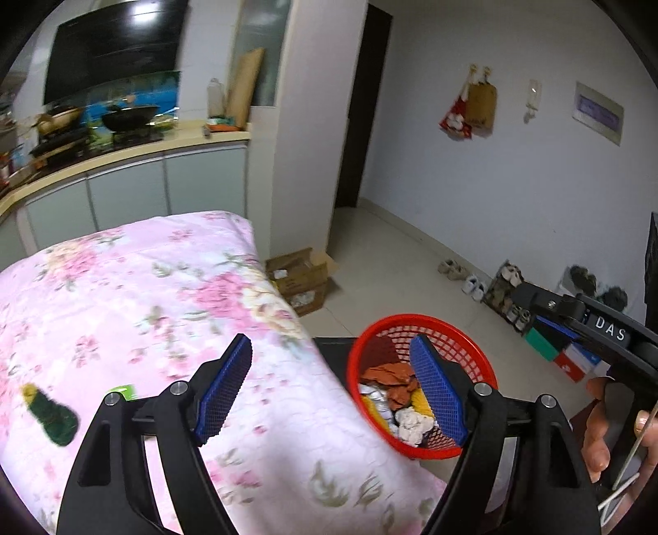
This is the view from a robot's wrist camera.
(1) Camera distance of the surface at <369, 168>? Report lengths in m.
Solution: around 2.27 m
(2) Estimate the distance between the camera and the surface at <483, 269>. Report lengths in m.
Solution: around 1.68 m
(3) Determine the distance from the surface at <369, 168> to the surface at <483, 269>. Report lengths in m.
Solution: around 1.38 m
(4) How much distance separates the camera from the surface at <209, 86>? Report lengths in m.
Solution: around 1.07 m
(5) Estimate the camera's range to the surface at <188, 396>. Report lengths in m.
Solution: around 0.07 m
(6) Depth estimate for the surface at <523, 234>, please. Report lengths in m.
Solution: around 1.34 m
